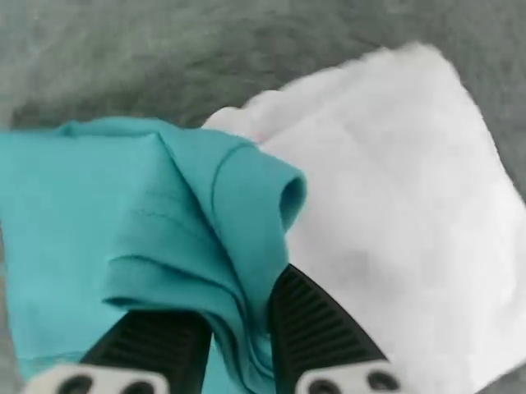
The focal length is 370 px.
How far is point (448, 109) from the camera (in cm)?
17.2
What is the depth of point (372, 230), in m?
0.179
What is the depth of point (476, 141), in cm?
17.2
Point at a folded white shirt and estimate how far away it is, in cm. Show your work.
Location: (386, 189)
Endpoints: (314, 73), (504, 372)
Span in the image = sqrt((504 - 314)^2 + (372 - 73)^2) = 354 px
Actual span ≈ 17.6 cm
Distance = focal length * actual span / span in the image = 370 * 17.6 / 354 = 18.4 cm
